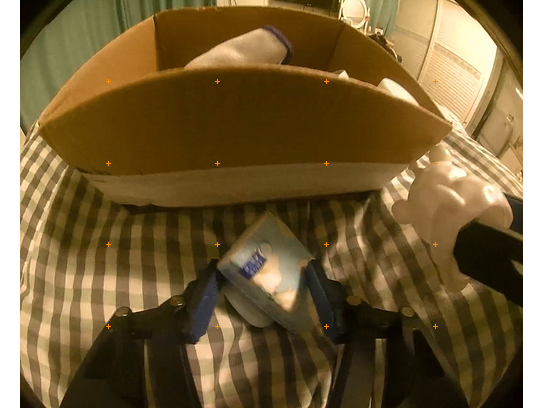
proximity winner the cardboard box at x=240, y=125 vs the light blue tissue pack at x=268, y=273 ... cardboard box
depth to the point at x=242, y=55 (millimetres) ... 88
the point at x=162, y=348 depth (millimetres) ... 48
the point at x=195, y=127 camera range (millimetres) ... 63
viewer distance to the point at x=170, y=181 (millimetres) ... 93
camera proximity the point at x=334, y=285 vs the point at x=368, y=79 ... point at x=334, y=285
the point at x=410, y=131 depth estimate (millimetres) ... 78
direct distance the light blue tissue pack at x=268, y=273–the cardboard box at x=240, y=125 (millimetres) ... 76
